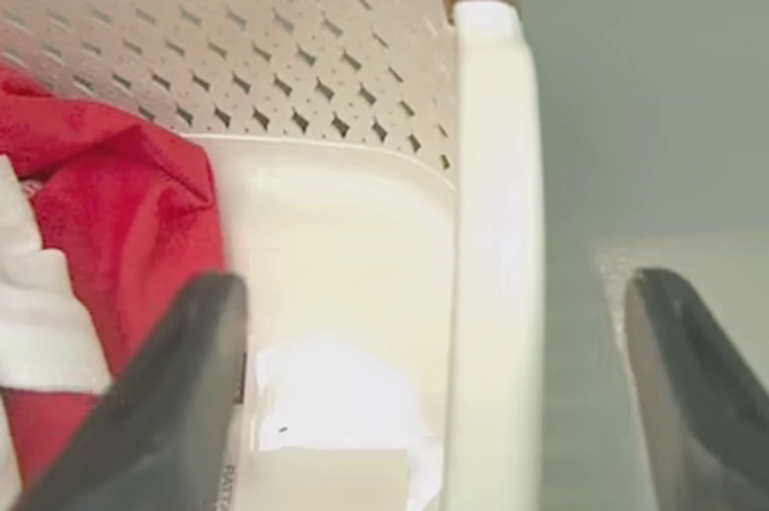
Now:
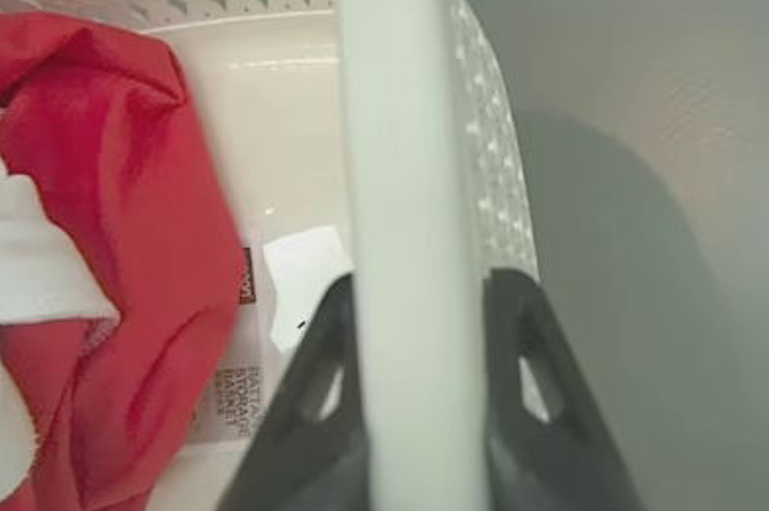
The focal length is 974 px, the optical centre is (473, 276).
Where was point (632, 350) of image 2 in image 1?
[592, 500]
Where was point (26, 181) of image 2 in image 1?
[60, 257]
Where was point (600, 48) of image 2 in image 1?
[599, 223]
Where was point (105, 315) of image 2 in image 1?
[110, 394]
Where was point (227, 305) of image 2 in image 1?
[222, 401]
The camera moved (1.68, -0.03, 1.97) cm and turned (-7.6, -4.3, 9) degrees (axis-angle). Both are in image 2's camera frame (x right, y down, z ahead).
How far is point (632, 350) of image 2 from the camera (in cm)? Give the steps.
In image 1: (592, 500)
Lens distortion: small
Without the rotation = (592, 500) rotated by (7.6, 4.3, -9) degrees = (687, 343)
Shift in x = 687 - 632 = 55 px
Pixels from centre = 687 - 473 = 214 px
Depth = (focal length * move right - pixels from centre * move ahead) / shift = (974 * 1.68 - 214 * 1.97) / 55 = (1636.32 - 421.58) / 55 = 1214.74 / 55 = 22.1 cm
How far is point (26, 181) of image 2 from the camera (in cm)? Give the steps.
In image 1: (60, 257)
Lens distortion: small
Without the rotation = (60, 257) rotated by (7.6, 4.3, -9) degrees = (133, 188)
Shift in x = 133 - 26 = 107 px
Pixels from centre = 133 - 473 = -340 px
Depth = (focal length * move right - pixels from centre * move ahead) / shift = (974 * 1.68 - (-340) * 1.97) / 107 = (1636.32 - (-669.8)) / 107 = 2306.12 / 107 = 21.6 cm
